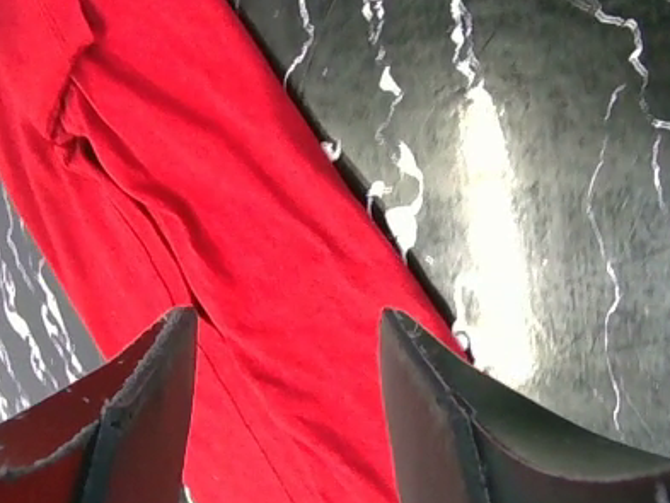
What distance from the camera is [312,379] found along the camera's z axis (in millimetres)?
348

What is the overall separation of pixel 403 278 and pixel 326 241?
41 mm

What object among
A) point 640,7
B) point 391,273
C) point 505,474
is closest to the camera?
point 505,474

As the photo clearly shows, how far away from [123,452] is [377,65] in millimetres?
221

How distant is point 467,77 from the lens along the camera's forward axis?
0.257 metres

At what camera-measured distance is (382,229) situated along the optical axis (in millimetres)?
300

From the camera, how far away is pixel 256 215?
12.96 inches

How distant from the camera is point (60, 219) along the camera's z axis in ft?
1.355

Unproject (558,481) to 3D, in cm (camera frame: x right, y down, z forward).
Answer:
(1.7, 1.8, 5.2)

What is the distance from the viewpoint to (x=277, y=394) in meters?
0.363

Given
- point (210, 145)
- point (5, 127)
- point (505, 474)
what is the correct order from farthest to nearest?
point (5, 127)
point (210, 145)
point (505, 474)

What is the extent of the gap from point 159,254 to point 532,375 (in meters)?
0.211

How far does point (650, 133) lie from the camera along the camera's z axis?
22.9cm

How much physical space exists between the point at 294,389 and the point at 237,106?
0.150 meters

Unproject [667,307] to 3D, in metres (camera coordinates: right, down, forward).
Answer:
(0.118, 0.020, 0.244)

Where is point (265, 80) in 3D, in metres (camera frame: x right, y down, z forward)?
(-0.032, -0.078, 0.303)

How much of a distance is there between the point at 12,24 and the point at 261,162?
0.188 m

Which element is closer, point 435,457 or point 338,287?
point 435,457

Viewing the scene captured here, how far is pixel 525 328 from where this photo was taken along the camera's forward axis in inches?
10.91

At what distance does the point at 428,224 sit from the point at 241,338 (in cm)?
13.5

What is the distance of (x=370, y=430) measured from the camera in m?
0.337

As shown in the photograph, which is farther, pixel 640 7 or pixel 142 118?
pixel 142 118

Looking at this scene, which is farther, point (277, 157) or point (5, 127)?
point (5, 127)
